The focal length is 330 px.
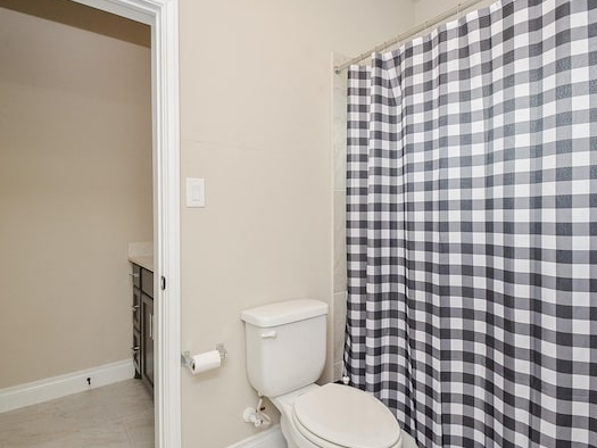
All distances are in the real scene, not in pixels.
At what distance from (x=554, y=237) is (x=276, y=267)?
1.12m

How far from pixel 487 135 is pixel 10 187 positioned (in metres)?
2.65

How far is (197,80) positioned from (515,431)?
5.80ft

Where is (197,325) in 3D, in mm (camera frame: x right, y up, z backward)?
(-417, -423, -1425)

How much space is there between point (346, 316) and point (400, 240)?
0.55m

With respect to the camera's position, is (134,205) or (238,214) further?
(134,205)

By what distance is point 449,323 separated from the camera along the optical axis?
1317mm

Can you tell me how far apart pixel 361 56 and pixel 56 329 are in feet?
8.38

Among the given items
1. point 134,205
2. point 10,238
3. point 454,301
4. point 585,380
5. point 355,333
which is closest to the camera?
point 585,380

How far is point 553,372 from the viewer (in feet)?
3.33

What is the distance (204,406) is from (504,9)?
193 cm

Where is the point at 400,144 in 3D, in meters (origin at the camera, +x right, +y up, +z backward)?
(0.48, 0.37, -1.54)

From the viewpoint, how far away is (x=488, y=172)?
3.97ft

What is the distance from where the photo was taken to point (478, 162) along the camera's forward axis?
1238 mm

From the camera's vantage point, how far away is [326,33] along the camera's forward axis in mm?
1754

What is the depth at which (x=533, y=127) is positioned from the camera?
1074 mm

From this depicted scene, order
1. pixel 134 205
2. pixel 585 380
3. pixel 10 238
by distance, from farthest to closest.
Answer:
1. pixel 134 205
2. pixel 10 238
3. pixel 585 380

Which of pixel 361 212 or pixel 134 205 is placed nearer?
pixel 361 212

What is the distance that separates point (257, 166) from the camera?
1.56 meters

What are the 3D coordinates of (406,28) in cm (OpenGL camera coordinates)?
(73, 131, -217)

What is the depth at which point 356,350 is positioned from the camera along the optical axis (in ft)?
5.58

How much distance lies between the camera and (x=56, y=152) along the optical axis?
7.44 feet

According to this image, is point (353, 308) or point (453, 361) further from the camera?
point (353, 308)
